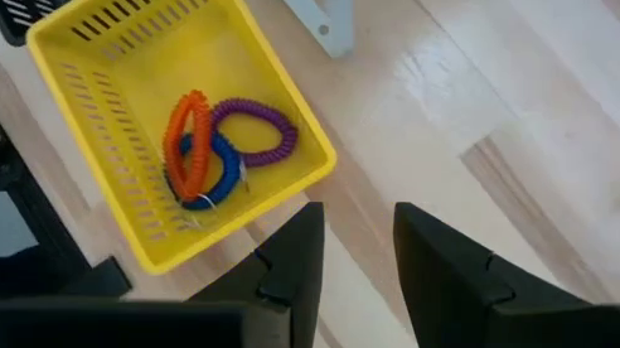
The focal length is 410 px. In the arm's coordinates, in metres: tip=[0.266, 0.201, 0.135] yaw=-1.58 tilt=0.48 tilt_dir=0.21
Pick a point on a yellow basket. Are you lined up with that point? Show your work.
Yellow basket: pixel (107, 46)
Where the gripper would land: (363, 204)
Offset right in the image ≈ -0.160 m
Offset up in the image ≈ 0.100 m
Image right, in the arm's axes = (cos(yaw), sin(yaw)) = (cos(-1.58), sin(-1.58)) = (-0.009, -1.000)
Image up, in the arm's axes = (-sin(yaw), cos(yaw)) = (1.000, -0.009)
Move = offset right × image right + offset up × image up = -0.160 × (-0.009, -1.000) + 0.100 × (1.000, -0.009) = (0.101, 0.159) m
Target = tip + move = (0.266, 0.201) + (0.101, 0.159) = (0.367, 0.360) m
Distance to move = √(0.101² + 0.159²) = 0.188 m
Lined up (within 0.02 m)? 0.188 ≥ 0.02, so no
